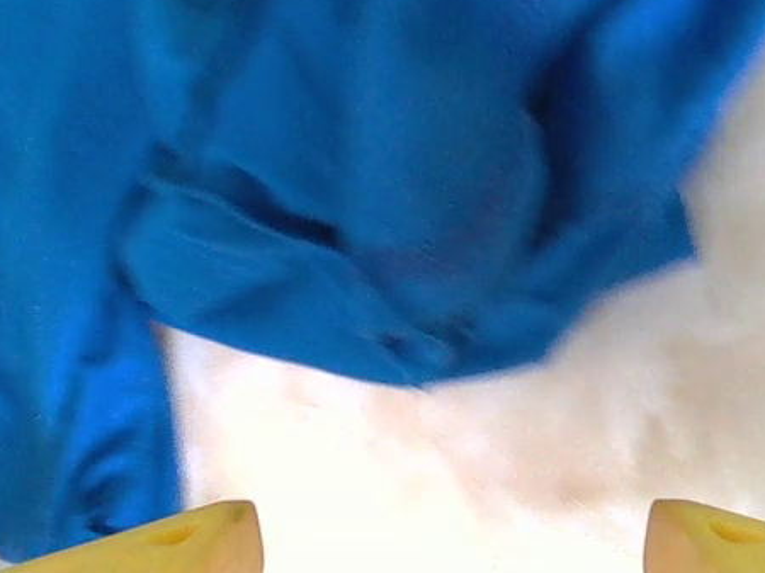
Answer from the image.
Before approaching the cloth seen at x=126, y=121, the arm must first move 4.3 inches left and 0.9 inches up.
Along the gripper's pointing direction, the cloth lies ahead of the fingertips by 6.1 inches.
